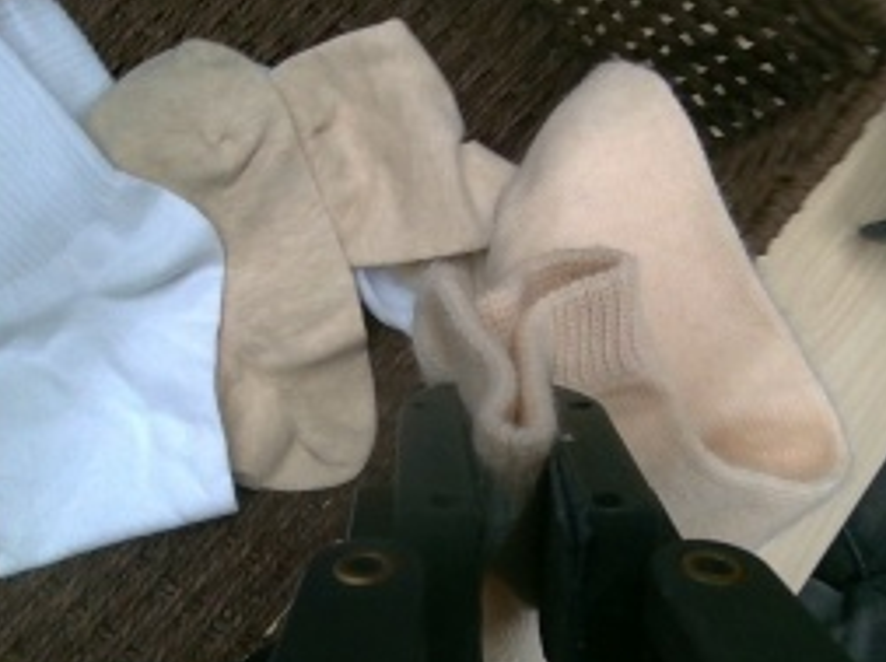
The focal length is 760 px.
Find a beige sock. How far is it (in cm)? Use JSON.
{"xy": [190, 124], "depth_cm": 24.6}
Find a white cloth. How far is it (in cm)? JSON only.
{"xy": [82, 260], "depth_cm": 25.0}
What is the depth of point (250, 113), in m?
0.25
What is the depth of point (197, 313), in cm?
25.9
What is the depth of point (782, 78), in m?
0.25
